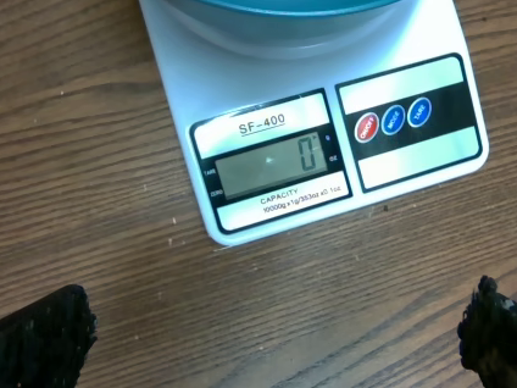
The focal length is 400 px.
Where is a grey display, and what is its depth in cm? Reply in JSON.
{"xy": [289, 160], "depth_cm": 19.5}
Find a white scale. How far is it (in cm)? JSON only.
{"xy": [318, 133], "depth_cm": 19.6}
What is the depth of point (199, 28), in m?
0.18
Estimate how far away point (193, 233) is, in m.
0.20
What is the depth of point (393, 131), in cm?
20.1
